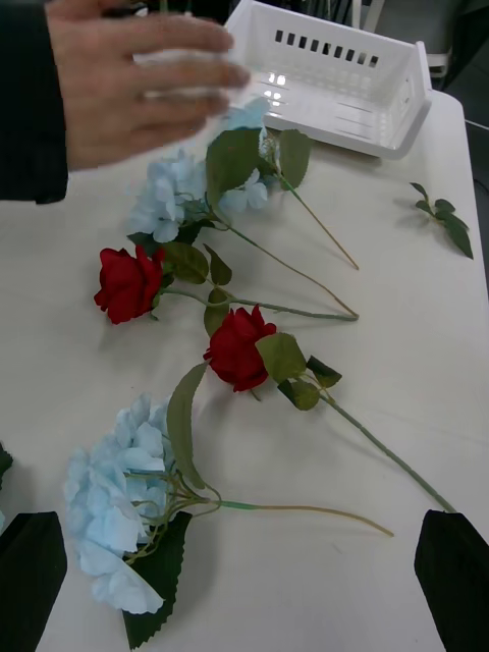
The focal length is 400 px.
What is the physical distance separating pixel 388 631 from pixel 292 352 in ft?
0.815

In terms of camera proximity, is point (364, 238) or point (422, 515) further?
point (364, 238)

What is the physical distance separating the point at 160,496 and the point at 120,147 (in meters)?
0.269

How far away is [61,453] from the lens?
0.370m

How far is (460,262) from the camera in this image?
61.2 centimetres

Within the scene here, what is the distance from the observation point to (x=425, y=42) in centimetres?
184.8

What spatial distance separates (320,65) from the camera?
2.730 feet

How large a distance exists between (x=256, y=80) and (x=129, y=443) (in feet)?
2.609

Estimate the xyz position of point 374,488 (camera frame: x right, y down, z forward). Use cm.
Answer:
(13.2, 16.2, 39.7)

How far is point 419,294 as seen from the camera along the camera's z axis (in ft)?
1.830

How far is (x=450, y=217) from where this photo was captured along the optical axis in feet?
2.166

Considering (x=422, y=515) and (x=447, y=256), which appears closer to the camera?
(x=422, y=515)

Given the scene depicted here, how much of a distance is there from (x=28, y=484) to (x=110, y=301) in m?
0.186

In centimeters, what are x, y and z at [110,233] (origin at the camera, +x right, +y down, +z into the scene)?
(-17.6, -12.4, 53.3)

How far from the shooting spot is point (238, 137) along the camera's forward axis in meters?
0.455

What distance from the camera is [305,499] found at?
1.250ft

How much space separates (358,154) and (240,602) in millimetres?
719

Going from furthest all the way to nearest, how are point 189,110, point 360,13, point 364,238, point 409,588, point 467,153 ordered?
point 360,13 > point 467,153 > point 364,238 > point 409,588 > point 189,110

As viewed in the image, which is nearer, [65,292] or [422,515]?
[422,515]

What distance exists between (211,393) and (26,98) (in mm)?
299

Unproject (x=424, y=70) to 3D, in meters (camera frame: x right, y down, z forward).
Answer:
(0.325, -0.456, 0.704)

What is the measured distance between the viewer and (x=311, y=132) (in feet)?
2.290

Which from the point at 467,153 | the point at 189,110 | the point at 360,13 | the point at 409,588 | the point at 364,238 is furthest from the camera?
the point at 360,13
